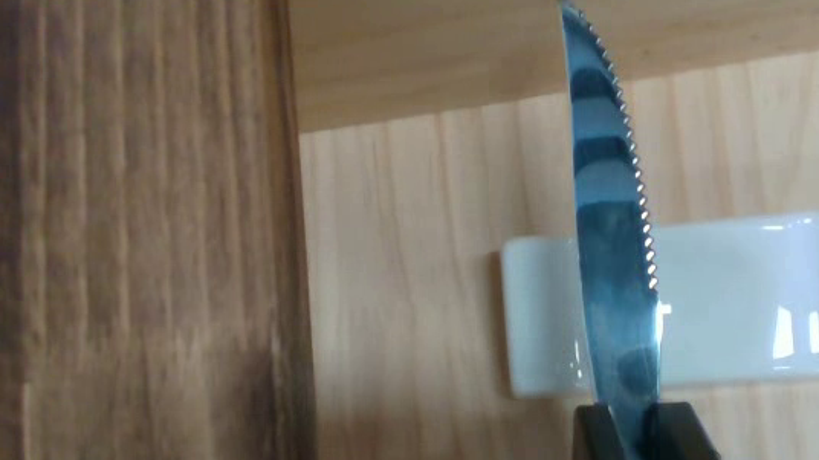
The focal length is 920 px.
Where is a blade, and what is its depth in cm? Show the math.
Pixel: (616, 249)
Opposite edges: (581, 268), (653, 262)
Apparent size = √((653 - 581)² + (268 - 262)²) = 72 px
True size ≈ 1.5 cm
Distance = focal length · true size / apparent size = 920 · 1.5 / 72 = 19.2 cm
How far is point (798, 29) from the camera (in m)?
0.253
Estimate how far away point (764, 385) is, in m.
0.253
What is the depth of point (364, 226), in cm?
28.1
